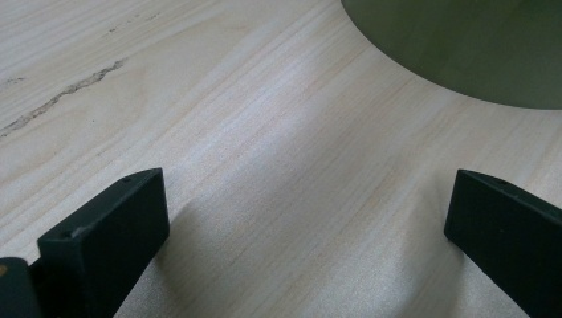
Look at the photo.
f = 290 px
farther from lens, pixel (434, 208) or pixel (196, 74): pixel (196, 74)
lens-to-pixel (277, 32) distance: 13.9 cm
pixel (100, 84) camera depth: 12.4 cm
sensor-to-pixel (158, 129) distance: 11.3 cm
